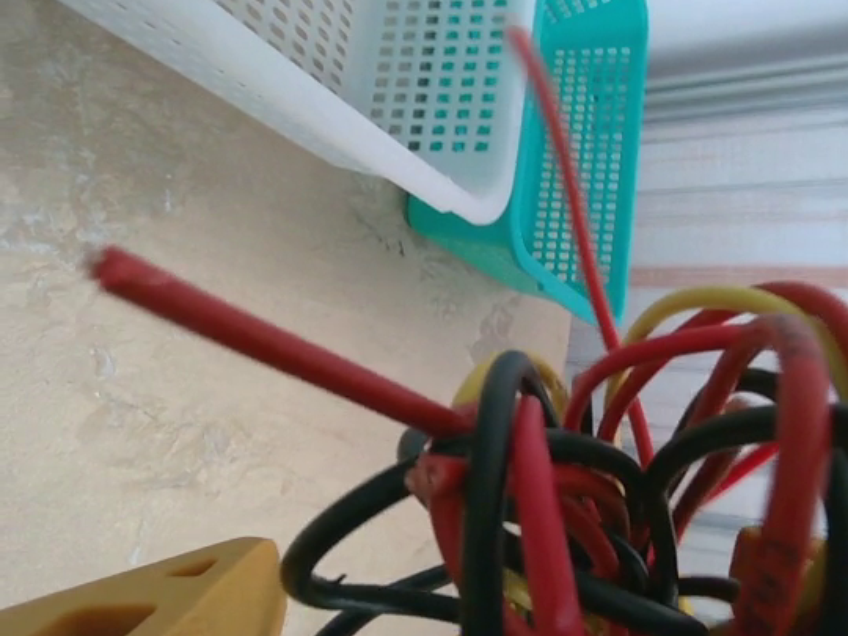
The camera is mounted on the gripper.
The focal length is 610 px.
From the hand's current position, the white basket at x=393, y=74 is to the left.
Along where the gripper points, the separation between its tips and the white basket at x=393, y=74 is 34.0 cm.
